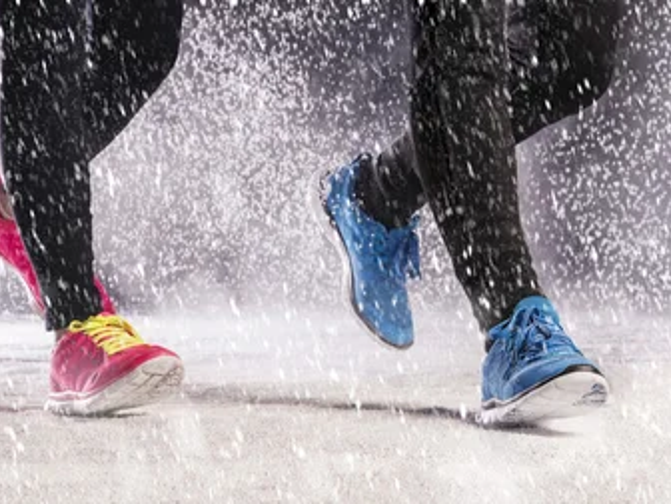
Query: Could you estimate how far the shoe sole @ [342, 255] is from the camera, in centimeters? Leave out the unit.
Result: 286.7
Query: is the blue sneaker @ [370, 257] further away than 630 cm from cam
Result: no
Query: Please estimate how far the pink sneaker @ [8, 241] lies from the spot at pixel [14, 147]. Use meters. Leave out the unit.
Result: 0.274
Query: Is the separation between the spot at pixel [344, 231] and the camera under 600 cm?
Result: yes
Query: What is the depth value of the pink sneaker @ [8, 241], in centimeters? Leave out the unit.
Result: 309.0
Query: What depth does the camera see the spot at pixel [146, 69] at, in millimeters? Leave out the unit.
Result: 3078
